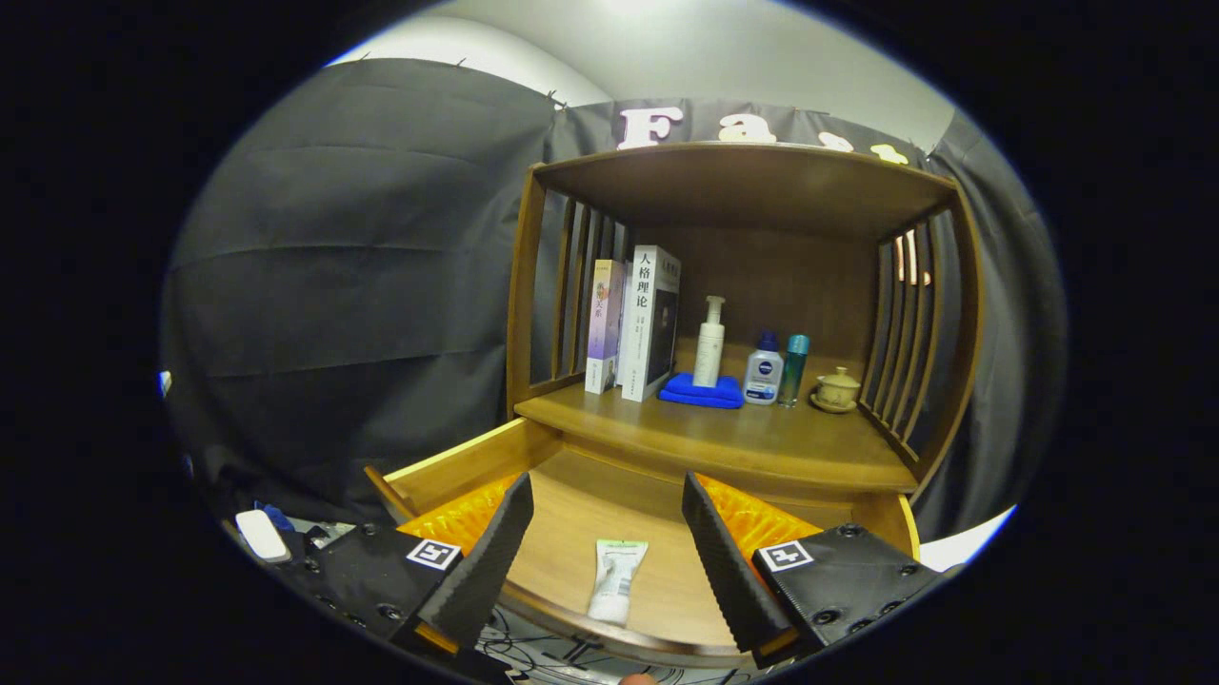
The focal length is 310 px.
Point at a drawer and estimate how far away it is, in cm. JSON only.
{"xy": [603, 496], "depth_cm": 36.6}
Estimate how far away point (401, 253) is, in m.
0.654
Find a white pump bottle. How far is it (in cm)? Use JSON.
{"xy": [709, 353], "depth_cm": 50.9}
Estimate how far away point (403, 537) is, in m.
0.061
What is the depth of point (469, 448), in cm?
30.9
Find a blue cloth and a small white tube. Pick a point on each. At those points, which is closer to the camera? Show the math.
Blue cloth: pixel (721, 396), depth ≈ 45.8 cm
Small white tube: pixel (620, 553), depth ≈ 26.4 cm
Comparison: 26.4 < 45.8
Answer: small white tube
